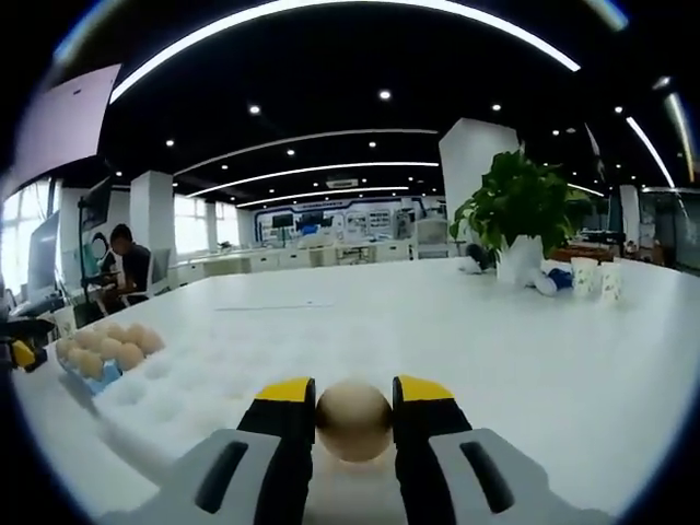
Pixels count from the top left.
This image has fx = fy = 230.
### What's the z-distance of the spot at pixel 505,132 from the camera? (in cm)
~259.0 centimetres.

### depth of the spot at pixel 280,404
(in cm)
~7.5 centimetres.

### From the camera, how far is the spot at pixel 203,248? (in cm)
~488.4 centimetres.

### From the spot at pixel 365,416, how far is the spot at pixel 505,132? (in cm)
~415.3 centimetres.

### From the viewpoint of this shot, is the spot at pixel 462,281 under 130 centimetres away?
Yes.

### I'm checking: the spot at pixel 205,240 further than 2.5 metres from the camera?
Yes.

